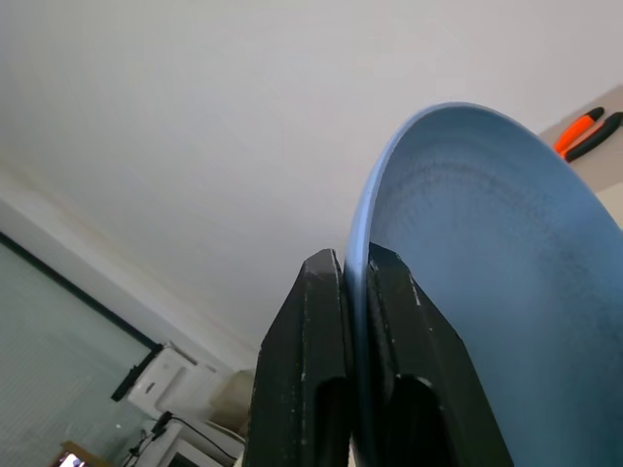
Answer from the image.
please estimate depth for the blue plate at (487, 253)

Depth: 16.6 cm.

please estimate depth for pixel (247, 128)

85.9 cm from the camera.

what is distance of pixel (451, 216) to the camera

Depth: 15.2 cm.

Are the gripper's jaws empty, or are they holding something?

The jaws are holding something between them.

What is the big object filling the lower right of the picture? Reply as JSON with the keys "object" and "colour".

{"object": "round dish, like a plate or shallow bowl", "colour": "blue"}

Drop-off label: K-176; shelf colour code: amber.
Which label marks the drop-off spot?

The drop-off label is K-176.

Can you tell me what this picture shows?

A black gripper holds a blue plate or shallow bowl by its rim in front of a pale surface, with orange and black tool handles at the upper right and some white equipment at the lower left.

